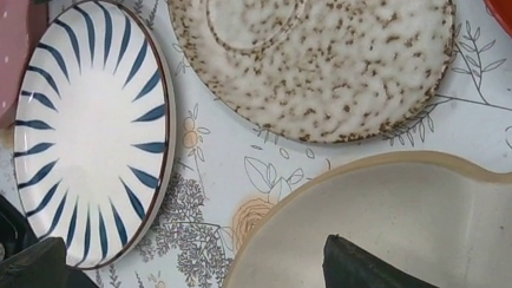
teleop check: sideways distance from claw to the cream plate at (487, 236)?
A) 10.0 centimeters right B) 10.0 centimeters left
A
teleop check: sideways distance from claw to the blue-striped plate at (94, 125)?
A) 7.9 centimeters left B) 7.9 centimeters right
A
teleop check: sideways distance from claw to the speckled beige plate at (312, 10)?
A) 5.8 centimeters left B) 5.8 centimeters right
B
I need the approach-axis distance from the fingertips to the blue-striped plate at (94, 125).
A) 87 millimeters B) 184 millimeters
B
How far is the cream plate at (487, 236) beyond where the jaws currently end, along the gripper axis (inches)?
0.3 inches.
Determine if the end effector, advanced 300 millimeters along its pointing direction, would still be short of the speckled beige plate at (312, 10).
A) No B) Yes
A
